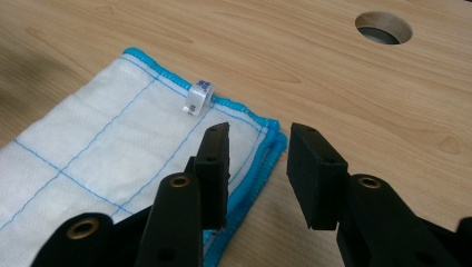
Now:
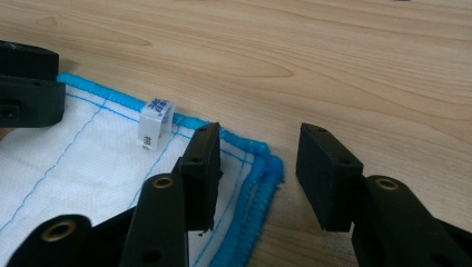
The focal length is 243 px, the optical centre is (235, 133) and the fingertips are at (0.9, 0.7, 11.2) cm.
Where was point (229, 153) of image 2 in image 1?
[250, 124]
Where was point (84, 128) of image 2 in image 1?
[142, 92]
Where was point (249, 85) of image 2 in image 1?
[267, 83]
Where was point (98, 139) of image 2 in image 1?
[153, 101]
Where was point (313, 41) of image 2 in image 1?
[317, 61]
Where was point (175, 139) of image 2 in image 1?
[211, 111]
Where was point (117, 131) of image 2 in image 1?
[167, 99]
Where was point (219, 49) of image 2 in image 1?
[246, 55]
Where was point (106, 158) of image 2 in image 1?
[159, 116]
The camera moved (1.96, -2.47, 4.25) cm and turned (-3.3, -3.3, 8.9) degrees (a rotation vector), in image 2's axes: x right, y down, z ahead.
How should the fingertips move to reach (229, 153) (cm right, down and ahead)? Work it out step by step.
Same point in image 1: (250, 124)
Lens distortion: small
Corrected for the turn = (250, 124) rotated by (3.3, 3.3, -8.9) degrees = (261, 107)
Disparity in y = 107 - 153 = -46 px
Pixels from centre = 107 - 133 = -26 px
Depth = (focal length * move down - pixels from centre * move ahead) / disparity = (243 * (-2.47) - (-26) * 4.25) / (-46) = (-600.21 - (-110.5)) / (-46) = -489.71 / (-46) = 10.6 cm
Right of the camera = (x - centre x) * depth / focal length = (229 - 235) * 10.6 / 243 = -0.3 cm
Down from the camera = (y - centre y) * depth / focal length = (153 - 133) * 10.6 / 243 = 0.9 cm
From the fingertips = (right, down, depth) - fingertips = (-0.3, 0.9, 10.6) - (0.9, 0.7, 11.2) = (-1.2, 0.2, -0.6) cm
Between the fingers? yes
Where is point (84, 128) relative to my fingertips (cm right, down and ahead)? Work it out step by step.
Same point in image 1: (142, 92)
Lens distortion: small
Corrected for the turn = (142, 92) rotated by (3.3, 3.3, -8.9) degrees = (151, 92)
Disparity in x = 151 - 84 = 67 px
Pixels from centre = 151 - 235 = -84 px
Depth = (focal length * move right - pixels from centre * move ahead) / disparity = (243 * 1.96 - (-84) * 4.25) / 67 = (476.28 - (-357)) / 67 = 833.28 / 67 = 12.4 cm
Right of the camera = (x - centre x) * depth / focal length = (84 - 235) * 12.4 / 243 = -7.7 cm
Down from the camera = (y - centre y) * depth / focal length = (128 - 133) * 12.4 / 243 = -0.3 cm
From the fingertips = (right, down, depth) - fingertips = (-7.7, -0.3, 12.4) - (0.9, 0.7, 11.2) = (-8.6, -1.0, 1.2) cm
Between the fingers? no
